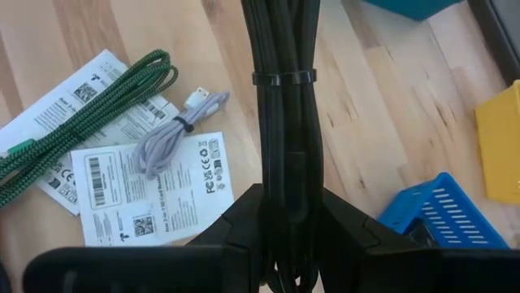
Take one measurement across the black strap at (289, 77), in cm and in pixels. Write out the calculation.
Actual size ≈ 1.8 cm
Opposite edges: (252, 80), (316, 76)
Size in pixels = √((316 − 252)² + (80 − 76)²) = 64 px
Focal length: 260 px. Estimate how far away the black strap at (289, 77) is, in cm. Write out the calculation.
Distance = focal length × actual size ÷ size in pixels = 260 × 1.8 ÷ 64 = 7.3 cm
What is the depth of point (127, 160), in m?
0.202
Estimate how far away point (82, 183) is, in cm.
18.9
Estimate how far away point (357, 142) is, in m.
0.299
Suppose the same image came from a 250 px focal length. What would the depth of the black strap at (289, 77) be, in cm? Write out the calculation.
Distance = focal length × actual size ÷ size in pixels = 250 × 1.8 ÷ 64 = 7.0 cm
